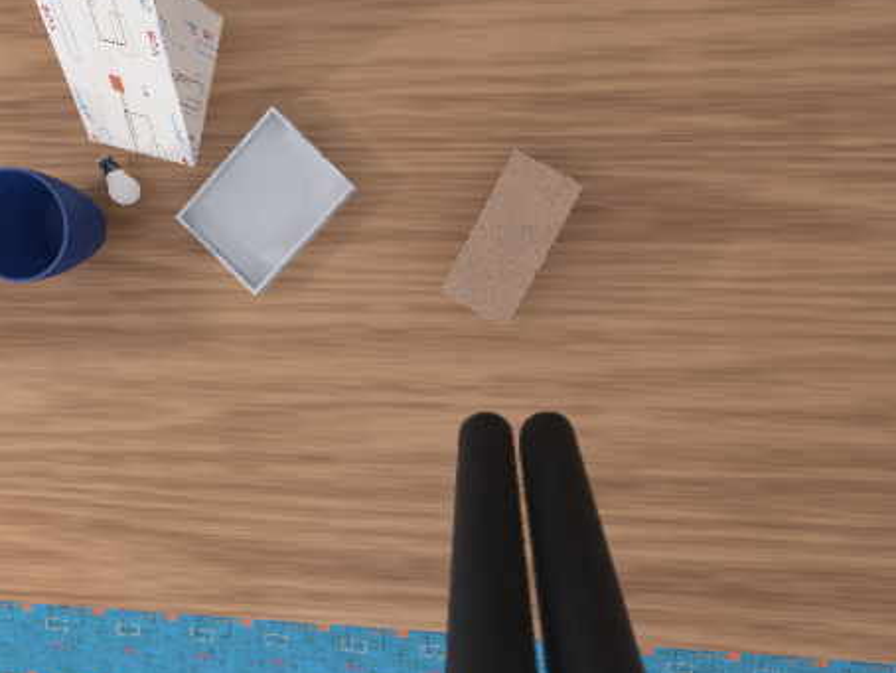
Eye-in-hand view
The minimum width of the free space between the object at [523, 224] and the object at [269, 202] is 0.088 m.
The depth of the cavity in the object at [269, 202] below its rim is 0.010 m.
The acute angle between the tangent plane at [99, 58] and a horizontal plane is 42°.
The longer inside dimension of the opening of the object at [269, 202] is 0.100 m.
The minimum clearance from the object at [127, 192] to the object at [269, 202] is 0.032 m.
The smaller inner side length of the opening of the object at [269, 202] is 0.073 m.
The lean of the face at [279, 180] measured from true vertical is 90°.
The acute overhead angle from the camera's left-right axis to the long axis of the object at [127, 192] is 57°.
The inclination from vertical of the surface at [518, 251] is 90°.
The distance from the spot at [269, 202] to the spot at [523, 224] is 0.185 m.
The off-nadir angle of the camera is 11°.
